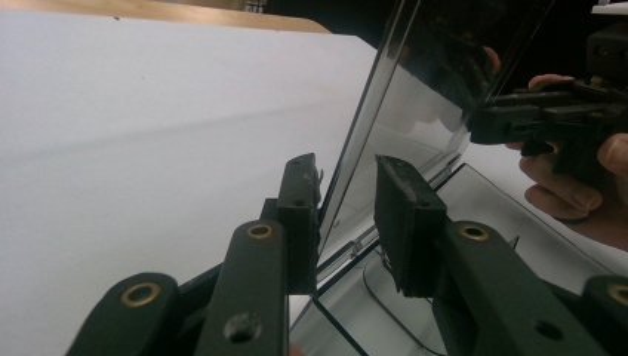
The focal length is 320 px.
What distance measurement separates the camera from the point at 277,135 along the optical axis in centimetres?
25.2

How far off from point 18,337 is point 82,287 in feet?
0.072

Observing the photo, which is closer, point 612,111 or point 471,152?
point 612,111

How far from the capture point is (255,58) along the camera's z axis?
1.124 feet

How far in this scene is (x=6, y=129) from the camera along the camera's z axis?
0.532 ft

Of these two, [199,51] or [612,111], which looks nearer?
[612,111]

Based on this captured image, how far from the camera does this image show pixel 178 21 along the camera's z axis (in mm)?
364

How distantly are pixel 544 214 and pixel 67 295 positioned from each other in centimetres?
39.8

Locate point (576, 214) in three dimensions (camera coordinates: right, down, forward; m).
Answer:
(0.203, 0.028, 0.247)

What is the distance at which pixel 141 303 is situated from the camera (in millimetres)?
57

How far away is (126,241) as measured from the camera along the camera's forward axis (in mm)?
144

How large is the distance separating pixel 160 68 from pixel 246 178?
13.1cm

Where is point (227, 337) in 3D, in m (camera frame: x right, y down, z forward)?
(-0.013, 0.023, 0.047)

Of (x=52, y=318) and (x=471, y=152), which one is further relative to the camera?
(x=471, y=152)

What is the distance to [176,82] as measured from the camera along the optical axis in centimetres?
25.2

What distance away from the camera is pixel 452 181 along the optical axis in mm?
309

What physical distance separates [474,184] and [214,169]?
258mm

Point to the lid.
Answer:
(403,111)
